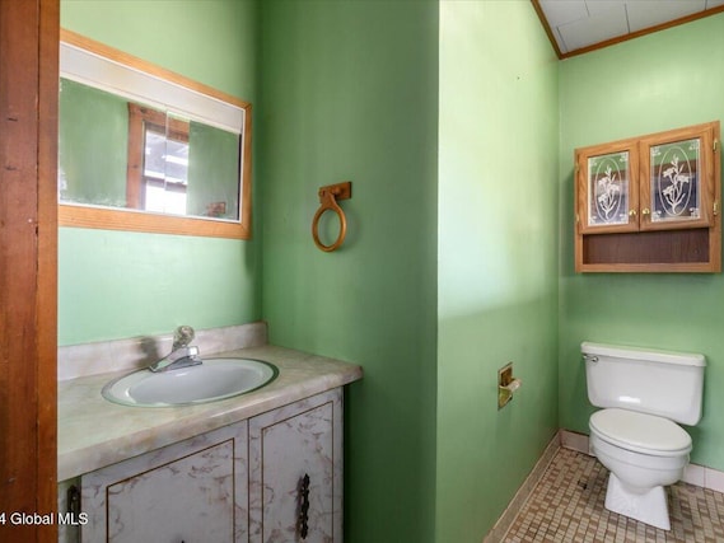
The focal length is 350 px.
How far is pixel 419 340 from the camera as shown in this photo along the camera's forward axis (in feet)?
3.59

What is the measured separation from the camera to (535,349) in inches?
72.7

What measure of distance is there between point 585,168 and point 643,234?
0.50m

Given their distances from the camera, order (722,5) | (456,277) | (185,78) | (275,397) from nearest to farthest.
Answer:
(275,397)
(456,277)
(185,78)
(722,5)

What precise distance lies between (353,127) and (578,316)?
5.97ft

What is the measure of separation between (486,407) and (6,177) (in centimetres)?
144

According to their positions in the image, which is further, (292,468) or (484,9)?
(484,9)

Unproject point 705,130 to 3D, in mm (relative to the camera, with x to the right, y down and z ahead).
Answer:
(1683, -692, 1715)

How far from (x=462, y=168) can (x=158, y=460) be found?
1159 millimetres

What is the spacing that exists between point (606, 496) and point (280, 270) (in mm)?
1877

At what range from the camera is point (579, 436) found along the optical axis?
85.4 inches

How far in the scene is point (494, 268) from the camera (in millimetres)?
1421

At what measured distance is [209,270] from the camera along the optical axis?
1.44 metres

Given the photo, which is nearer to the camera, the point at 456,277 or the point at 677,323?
the point at 456,277

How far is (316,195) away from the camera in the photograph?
1388 mm

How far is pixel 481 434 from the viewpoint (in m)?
1.31

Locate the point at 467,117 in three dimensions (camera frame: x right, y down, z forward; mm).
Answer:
(360, -524, 1200)

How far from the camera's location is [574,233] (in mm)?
2138

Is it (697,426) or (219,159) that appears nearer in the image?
(219,159)

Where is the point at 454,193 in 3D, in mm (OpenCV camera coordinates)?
(299, -249, 1132)

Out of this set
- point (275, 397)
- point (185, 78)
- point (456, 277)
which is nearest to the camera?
point (275, 397)

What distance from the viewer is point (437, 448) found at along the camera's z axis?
1059 millimetres

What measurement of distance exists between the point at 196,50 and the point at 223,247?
0.78 metres
